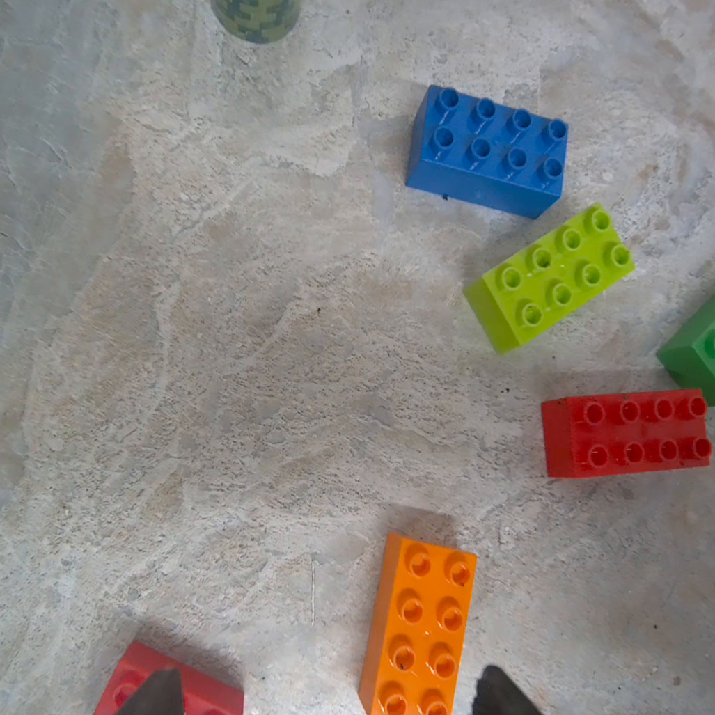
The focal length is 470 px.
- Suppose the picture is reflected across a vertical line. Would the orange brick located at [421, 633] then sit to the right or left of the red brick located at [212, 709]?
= left
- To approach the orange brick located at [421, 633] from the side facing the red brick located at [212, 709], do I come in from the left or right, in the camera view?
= left
